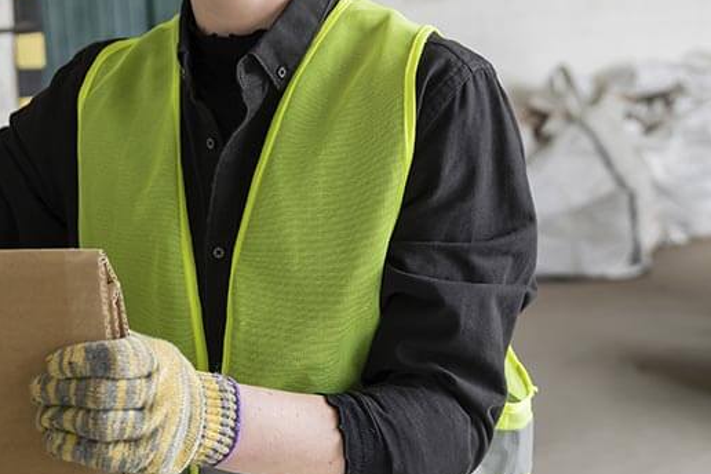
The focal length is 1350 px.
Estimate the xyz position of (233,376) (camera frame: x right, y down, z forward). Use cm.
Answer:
(-12, 14, 139)

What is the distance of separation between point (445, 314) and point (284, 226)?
0.20m

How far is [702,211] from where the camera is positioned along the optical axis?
7.25 meters

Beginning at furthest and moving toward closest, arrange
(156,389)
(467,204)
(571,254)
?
(571,254) > (467,204) > (156,389)

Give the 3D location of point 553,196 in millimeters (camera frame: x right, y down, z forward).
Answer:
(971, -200, 6600)

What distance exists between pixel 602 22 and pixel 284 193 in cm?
717

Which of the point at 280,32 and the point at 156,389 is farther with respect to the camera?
the point at 280,32

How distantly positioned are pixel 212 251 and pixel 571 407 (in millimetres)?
3333

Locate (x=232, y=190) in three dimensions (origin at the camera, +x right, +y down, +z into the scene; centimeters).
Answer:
(-13, -5, 140)

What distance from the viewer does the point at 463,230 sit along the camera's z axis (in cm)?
131

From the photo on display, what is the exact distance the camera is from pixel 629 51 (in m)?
8.38

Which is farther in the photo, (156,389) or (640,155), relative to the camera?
(640,155)

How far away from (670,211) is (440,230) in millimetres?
6117

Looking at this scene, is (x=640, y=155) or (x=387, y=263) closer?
(x=387, y=263)

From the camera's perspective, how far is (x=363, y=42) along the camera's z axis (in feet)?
4.67

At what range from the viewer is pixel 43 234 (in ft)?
5.38

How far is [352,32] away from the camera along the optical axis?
144 cm

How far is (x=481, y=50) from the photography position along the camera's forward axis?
25.2 ft

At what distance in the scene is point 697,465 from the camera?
13.1 ft

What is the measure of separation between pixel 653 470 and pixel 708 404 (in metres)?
0.65

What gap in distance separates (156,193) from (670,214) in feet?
19.9

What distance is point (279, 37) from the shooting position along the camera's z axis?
1.42 metres

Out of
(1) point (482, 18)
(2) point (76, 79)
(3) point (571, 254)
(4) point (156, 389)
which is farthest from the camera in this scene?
(1) point (482, 18)
